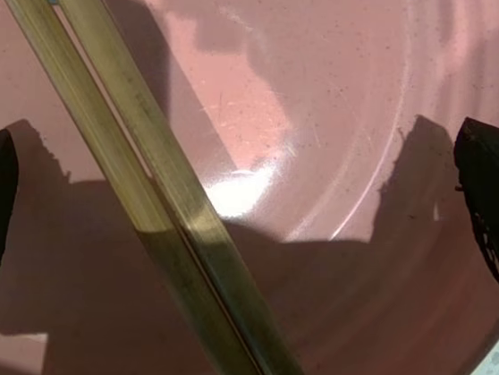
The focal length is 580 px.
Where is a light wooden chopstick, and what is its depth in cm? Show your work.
Position in the image: (188, 242)
Endpoints: (104, 172), (173, 134)
Apparent size = √((173 - 104)² + (172 - 134)²) = 79 px
Actual size ≈ 1.3 cm
Depth = focal length × actual size / apparent size = 580 × 1.3 / 79 = 9.5 cm
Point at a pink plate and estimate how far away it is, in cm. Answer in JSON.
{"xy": [379, 12], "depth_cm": 14.6}
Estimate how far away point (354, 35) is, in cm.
14.6
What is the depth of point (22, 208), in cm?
13.7
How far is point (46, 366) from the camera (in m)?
0.134
